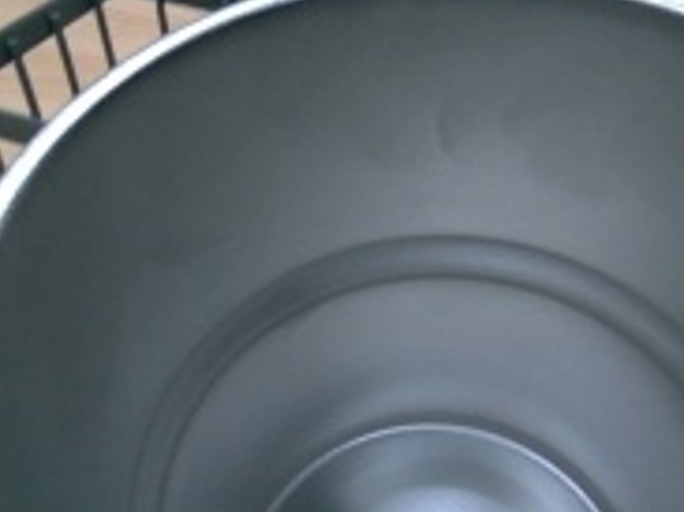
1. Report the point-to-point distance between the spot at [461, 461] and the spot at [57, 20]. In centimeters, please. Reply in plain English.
About 20.9 centimeters.
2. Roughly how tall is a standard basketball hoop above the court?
About 3 metres (10 feet)
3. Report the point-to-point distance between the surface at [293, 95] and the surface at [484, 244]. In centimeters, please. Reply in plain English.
That's roughly 3.0 centimeters.
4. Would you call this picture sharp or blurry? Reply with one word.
Blurry
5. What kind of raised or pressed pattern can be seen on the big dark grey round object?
Curved, concentric rings
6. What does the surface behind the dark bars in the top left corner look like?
It is a light brown, wood-coloured surface.
